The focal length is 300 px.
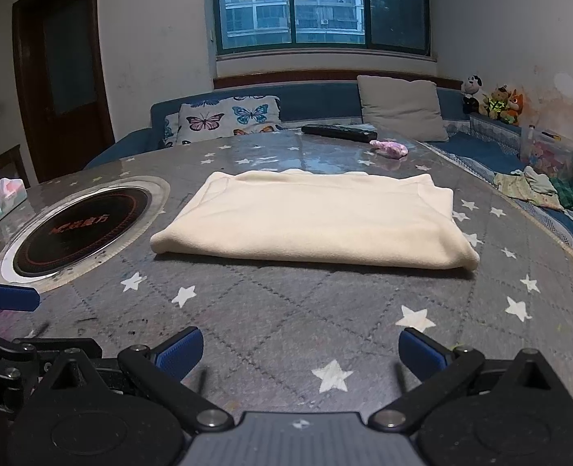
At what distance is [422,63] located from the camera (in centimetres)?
234.9

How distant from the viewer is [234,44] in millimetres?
2281

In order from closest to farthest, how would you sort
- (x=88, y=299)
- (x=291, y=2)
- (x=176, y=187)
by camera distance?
(x=88, y=299) → (x=176, y=187) → (x=291, y=2)

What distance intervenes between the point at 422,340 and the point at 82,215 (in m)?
0.47

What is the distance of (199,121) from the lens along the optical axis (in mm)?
1545

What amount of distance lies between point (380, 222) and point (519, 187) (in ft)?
4.28

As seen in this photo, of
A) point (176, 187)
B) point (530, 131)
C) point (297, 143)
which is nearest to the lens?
point (176, 187)

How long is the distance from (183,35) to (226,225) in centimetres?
203.2

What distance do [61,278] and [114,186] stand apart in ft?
0.87

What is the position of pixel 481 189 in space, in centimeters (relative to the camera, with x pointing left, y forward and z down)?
(-26.3, 34.6, -6.5)

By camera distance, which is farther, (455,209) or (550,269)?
(455,209)

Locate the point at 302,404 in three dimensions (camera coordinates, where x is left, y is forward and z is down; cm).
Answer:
(-0.7, 13.6, 8.7)

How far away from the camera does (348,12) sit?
2.21m

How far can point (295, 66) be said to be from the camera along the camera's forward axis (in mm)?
2234

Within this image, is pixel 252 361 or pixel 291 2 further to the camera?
pixel 291 2

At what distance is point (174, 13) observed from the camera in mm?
1534

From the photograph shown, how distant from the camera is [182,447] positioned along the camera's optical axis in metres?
0.04

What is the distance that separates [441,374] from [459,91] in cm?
257.0

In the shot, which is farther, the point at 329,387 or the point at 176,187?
the point at 176,187

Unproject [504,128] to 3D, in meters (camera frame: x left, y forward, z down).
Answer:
(-1.396, 1.496, -0.717)

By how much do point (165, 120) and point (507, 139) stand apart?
218.1cm

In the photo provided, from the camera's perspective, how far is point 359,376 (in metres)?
0.15

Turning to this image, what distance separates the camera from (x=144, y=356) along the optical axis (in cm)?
9.0
